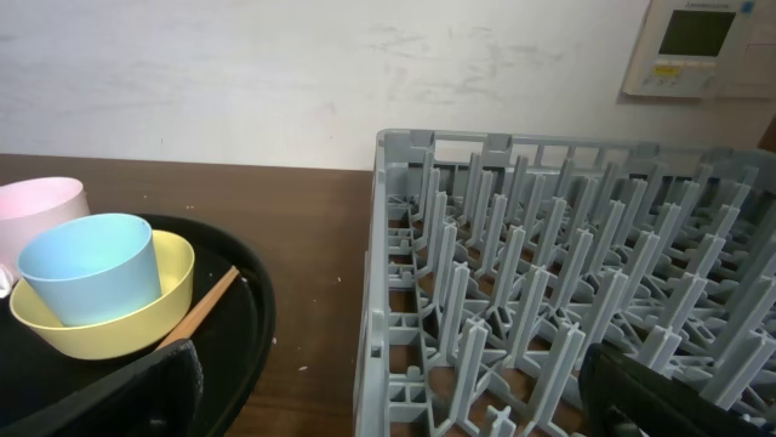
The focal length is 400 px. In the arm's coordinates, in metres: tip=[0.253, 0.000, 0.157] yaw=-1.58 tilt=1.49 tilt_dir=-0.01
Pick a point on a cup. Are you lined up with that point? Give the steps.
Cup: at (87, 262)
Spot straight below the gripper: below the picture
Gap right in the picture ≈ -0.221 m
Gap up in the picture ≈ 0.171 m
Picture right, in the arm's axes = (cos(yaw), sin(yaw)) = (cos(-1.58), sin(-1.58)) = (-0.009, -1.000)
Picture up, in the arm's axes = (-sin(yaw), cos(yaw)) = (1.000, -0.009)
Move = gap right · picture right + gap up · picture up = -0.221 · (-0.009, -1.000) + 0.171 · (1.000, -0.009) = (0.173, 0.219) m
Target = tip + move = (0.253, 0.000) + (0.173, 0.219) = (0.426, 0.219) m
Distance to move = √(0.173² + 0.219²) = 0.279 m
Lined up (within 0.02 m)? 0.279 ≥ 0.02, so no
